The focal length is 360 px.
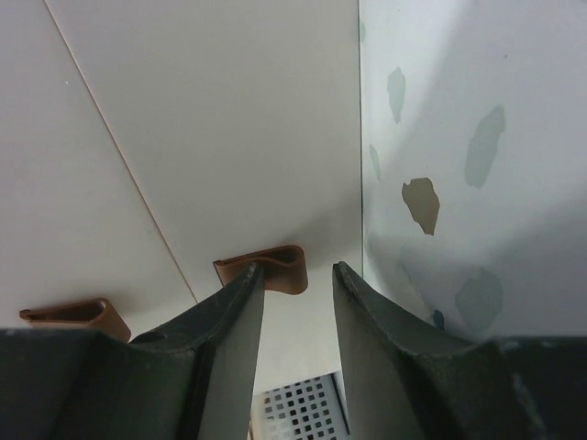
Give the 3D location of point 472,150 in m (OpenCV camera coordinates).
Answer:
(0.031, -0.013, 0.064)

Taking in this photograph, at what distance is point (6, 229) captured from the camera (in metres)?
0.12

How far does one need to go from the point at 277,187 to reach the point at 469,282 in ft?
0.24

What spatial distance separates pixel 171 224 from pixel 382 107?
0.08 meters

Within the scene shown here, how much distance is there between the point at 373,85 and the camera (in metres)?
0.10

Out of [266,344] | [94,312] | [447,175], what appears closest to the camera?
[447,175]

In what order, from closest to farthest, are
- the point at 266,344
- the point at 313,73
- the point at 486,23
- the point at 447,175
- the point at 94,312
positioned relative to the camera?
the point at 486,23 → the point at 447,175 → the point at 313,73 → the point at 94,312 → the point at 266,344

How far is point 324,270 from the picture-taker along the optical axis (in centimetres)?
16.0

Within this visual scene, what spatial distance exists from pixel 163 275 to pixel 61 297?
39mm

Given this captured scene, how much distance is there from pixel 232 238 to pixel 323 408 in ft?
1.17

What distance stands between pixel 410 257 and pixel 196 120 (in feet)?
0.24

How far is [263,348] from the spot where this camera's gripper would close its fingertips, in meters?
0.06

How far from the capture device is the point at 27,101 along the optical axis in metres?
0.10

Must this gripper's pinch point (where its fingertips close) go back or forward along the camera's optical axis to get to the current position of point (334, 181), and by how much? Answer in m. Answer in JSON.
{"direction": "back", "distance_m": 0.018}

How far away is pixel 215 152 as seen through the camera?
0.372 feet

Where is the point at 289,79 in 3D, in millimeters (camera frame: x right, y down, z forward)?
(-3, -42, 104)

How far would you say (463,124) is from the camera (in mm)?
65

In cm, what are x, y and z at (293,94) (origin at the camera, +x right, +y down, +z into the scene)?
(-0.2, -3.9, 10.7)

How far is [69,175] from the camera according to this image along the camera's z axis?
0.356 ft

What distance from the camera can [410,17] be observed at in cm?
7.4

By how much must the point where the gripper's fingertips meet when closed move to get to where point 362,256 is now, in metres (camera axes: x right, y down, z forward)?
(0.029, -0.004, 0.010)

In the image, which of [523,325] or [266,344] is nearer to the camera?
[523,325]

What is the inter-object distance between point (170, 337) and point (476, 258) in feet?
0.21

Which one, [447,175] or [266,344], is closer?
[447,175]

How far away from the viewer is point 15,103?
9.4 cm

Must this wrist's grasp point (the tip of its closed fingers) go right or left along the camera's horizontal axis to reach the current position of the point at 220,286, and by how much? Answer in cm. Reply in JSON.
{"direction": "left", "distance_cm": 3.2}
